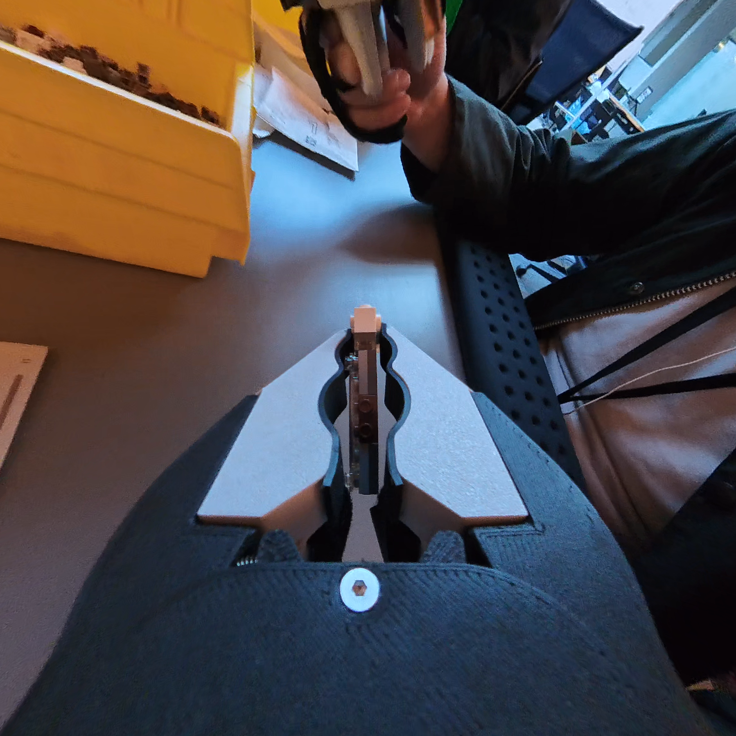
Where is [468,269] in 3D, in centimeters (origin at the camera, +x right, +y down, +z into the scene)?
(10.4, -10.3, 33.9)

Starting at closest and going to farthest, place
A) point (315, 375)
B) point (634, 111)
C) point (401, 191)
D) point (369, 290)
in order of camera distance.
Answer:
point (315, 375) → point (369, 290) → point (401, 191) → point (634, 111)

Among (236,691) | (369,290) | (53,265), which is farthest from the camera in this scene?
(369,290)

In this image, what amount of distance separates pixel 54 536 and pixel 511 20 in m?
1.18

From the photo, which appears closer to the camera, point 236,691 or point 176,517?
point 236,691

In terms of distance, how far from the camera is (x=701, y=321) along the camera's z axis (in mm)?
273

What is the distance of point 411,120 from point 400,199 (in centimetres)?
8.8

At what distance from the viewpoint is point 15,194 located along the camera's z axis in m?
0.14

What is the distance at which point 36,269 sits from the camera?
16.7 centimetres

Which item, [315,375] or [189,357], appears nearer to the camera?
[315,375]

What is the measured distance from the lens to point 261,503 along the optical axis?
0.07m

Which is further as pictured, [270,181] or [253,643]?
[270,181]

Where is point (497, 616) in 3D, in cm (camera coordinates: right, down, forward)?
(1.8, 3.5, 4.8)

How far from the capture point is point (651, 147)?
325 millimetres

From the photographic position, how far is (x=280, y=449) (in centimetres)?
7.9

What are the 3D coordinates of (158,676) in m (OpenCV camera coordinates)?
(-0.027, 0.039, 0.043)

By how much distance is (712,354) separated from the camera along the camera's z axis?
26.7 cm

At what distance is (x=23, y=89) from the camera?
4.23 inches

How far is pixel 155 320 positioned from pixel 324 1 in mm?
180

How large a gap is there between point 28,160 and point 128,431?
0.384 feet

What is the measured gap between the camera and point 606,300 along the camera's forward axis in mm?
349

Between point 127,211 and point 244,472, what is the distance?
155 millimetres

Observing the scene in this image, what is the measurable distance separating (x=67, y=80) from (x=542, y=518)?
0.18 meters
